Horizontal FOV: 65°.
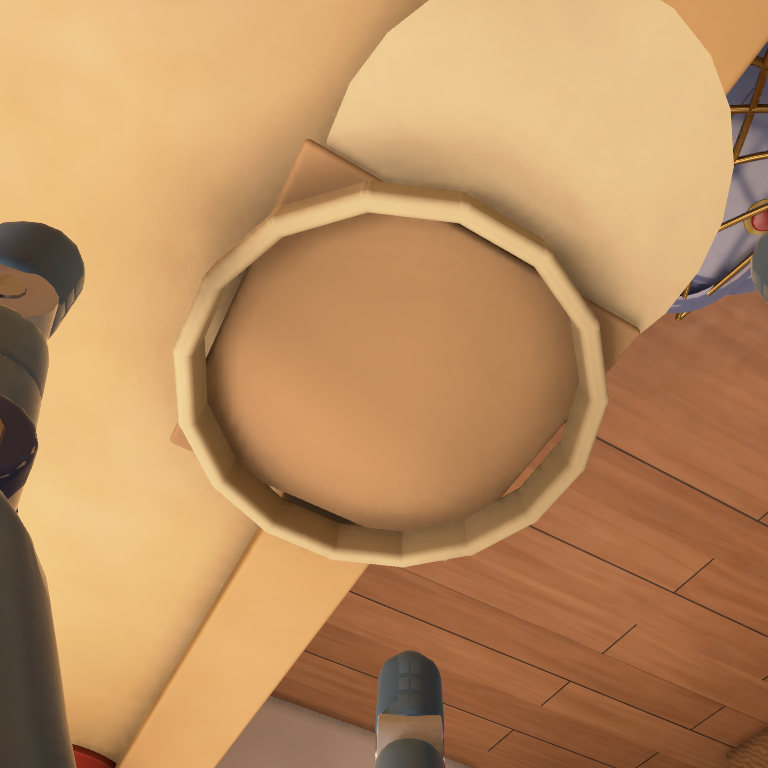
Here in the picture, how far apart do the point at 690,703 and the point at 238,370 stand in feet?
6.70

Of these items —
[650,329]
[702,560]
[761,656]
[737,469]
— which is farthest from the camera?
[761,656]

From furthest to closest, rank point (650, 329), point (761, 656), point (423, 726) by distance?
point (761, 656)
point (650, 329)
point (423, 726)

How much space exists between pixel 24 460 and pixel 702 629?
6.101 ft

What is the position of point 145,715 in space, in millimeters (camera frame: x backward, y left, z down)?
(-280, 111, 154)

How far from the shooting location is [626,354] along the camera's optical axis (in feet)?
3.91

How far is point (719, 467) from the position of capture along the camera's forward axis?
1.32 meters

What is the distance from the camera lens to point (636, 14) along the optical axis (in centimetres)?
12.8

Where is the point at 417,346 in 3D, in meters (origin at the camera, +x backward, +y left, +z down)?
(-0.164, -0.009, -0.010)

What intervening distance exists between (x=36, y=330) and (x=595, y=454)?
1337mm

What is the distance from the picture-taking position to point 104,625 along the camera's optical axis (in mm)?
249

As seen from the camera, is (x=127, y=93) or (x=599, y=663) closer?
(x=127, y=93)

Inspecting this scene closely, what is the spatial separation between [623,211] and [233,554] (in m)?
0.18

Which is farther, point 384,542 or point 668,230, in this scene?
point 384,542

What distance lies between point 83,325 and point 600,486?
1.34 metres

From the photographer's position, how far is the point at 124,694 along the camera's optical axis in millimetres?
272

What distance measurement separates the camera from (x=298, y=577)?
8.52 inches

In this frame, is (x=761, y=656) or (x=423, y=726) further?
(x=761, y=656)

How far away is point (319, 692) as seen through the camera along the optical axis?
177.6 cm

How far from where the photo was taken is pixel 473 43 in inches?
5.19

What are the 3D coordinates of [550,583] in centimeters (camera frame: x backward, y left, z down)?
(-151.6, -42.1, 50.4)

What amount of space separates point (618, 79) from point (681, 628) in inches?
69.69

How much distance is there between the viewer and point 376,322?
0.529 feet
